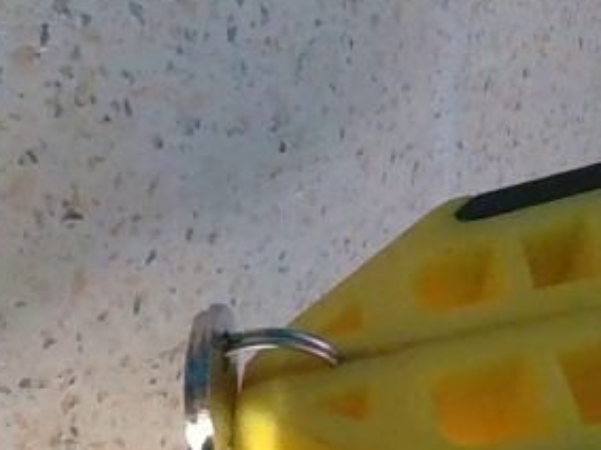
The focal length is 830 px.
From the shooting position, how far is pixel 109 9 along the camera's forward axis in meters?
0.120

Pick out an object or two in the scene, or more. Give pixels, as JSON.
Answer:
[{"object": "ring", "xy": [281, 338]}]

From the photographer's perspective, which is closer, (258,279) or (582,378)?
(582,378)

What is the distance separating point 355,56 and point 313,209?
34 mm

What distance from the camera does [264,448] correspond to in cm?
9.5

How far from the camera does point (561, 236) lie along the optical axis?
10.5cm

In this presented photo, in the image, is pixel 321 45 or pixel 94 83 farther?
pixel 321 45

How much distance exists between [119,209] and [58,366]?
2.6 cm

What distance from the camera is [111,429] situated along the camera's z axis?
0.135 m

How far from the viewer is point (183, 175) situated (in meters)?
0.141

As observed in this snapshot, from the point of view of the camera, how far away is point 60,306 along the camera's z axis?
4.77 inches

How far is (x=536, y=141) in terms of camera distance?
28.5cm

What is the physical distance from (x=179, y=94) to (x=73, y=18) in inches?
1.02

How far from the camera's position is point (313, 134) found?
17.2 cm

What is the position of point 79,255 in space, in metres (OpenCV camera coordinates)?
(-0.034, 0.005, 0.123)

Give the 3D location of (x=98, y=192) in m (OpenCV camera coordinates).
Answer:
(-0.031, -0.005, 0.124)

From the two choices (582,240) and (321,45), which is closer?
(582,240)

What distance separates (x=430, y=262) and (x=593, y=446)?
0.108 feet
